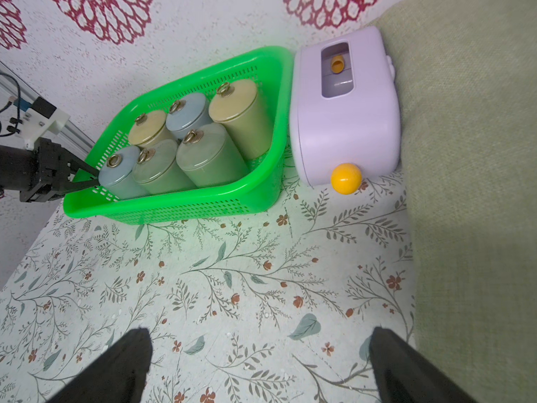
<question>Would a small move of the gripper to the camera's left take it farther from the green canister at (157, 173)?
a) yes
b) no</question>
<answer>b</answer>
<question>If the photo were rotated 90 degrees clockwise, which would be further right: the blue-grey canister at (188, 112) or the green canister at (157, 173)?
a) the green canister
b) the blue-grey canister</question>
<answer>b</answer>
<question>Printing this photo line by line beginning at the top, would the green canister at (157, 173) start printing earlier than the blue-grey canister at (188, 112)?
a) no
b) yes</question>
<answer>a</answer>
